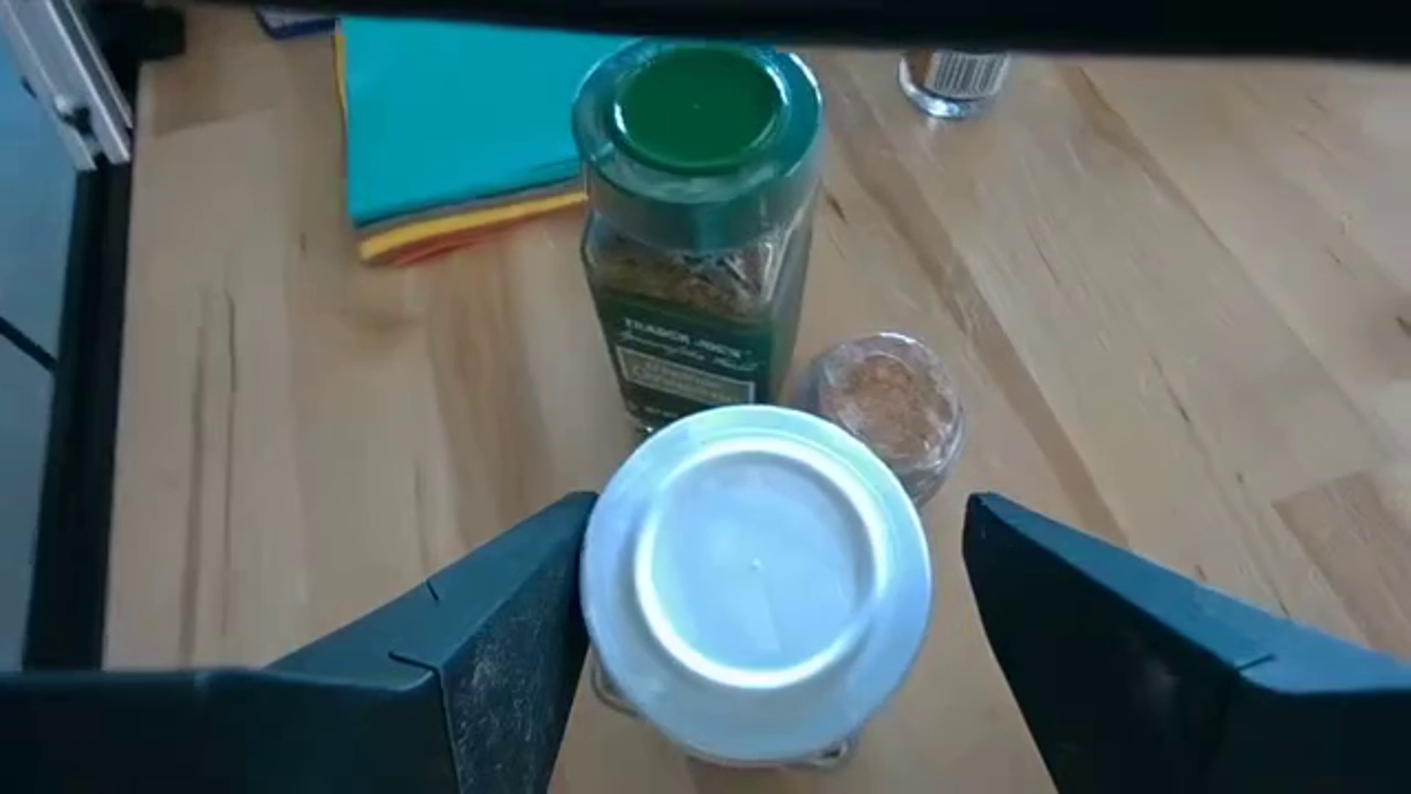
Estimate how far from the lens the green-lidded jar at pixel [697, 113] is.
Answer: Around 12.6 centimeters
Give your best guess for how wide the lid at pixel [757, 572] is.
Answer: Around 4.4 centimeters
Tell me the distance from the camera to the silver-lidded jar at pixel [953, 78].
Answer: Around 25.9 centimeters
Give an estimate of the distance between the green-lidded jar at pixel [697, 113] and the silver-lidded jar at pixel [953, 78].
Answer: Around 17.3 centimeters
